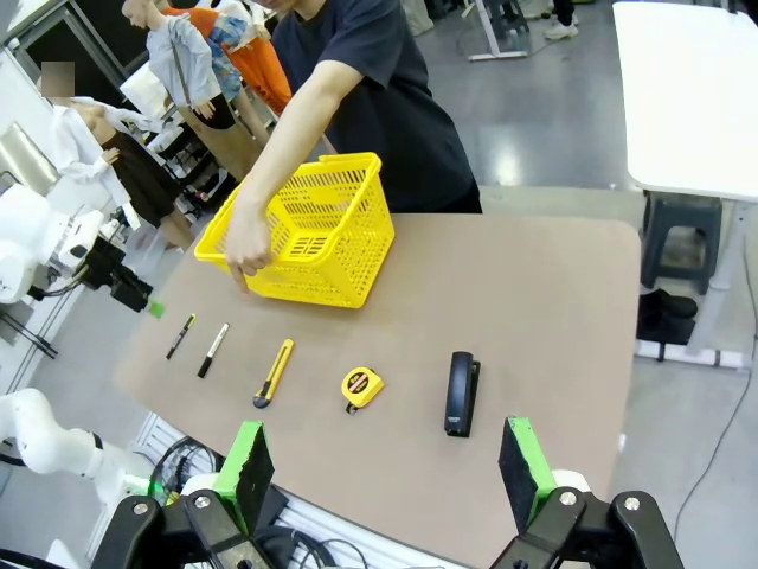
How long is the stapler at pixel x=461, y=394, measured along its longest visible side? 120 millimetres
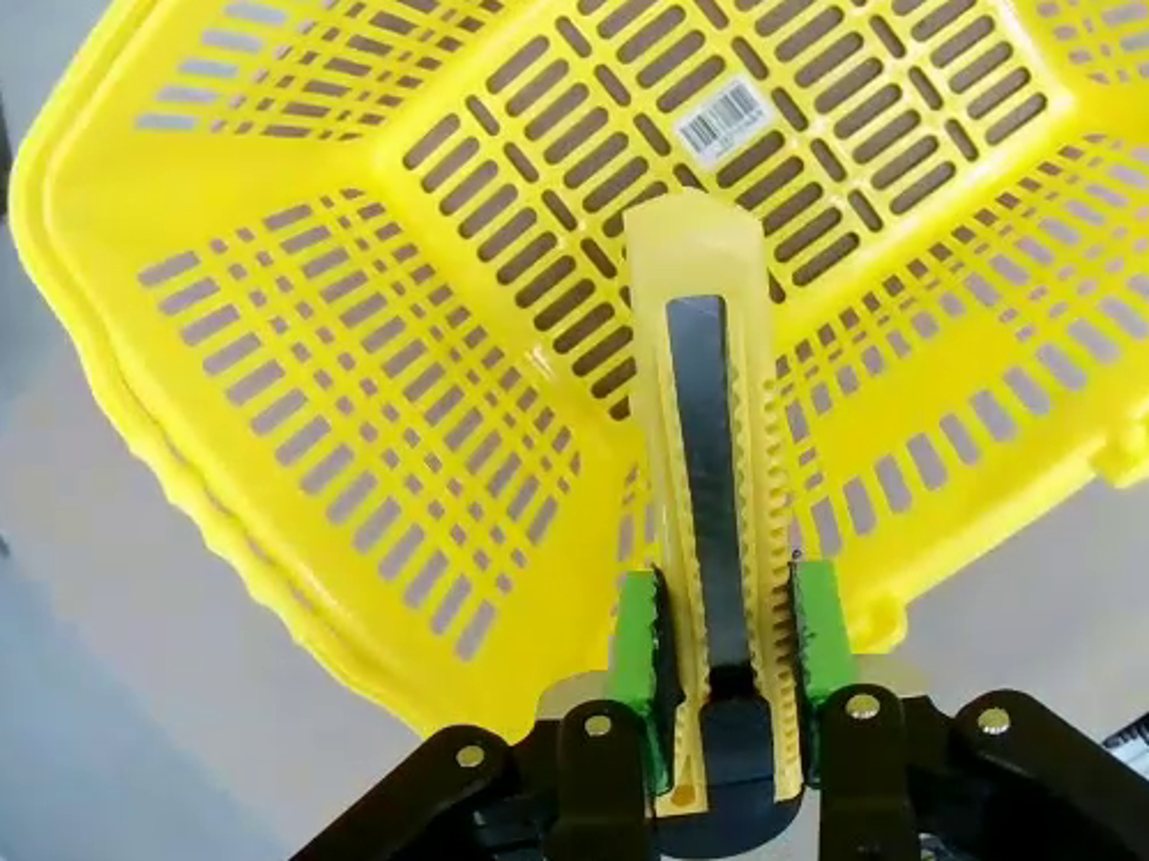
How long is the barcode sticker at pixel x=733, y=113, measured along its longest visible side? 37 millimetres
